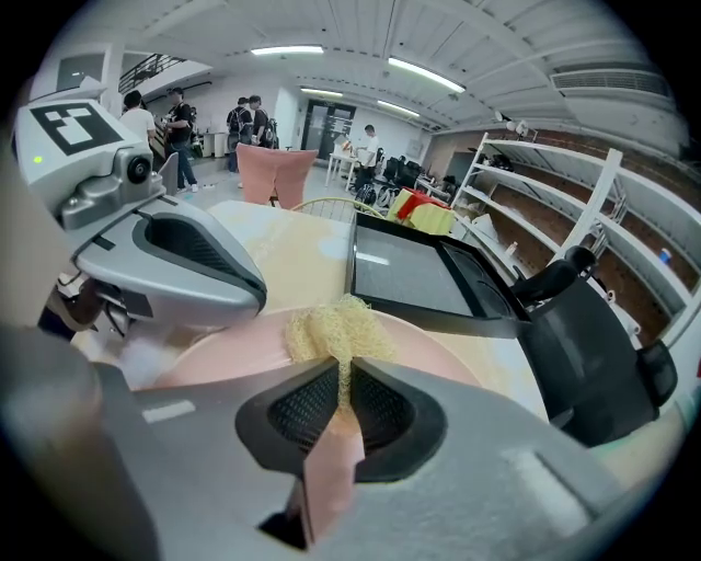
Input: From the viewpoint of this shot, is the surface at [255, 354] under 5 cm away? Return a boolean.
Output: False
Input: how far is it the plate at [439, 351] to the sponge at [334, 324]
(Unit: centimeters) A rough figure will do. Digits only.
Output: 9
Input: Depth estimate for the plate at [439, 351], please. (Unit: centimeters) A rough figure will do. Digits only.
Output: 12
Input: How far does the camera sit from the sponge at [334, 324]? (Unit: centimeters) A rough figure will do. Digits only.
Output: 12
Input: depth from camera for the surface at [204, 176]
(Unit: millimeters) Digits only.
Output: 2993
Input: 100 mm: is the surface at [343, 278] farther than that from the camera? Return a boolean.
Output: True
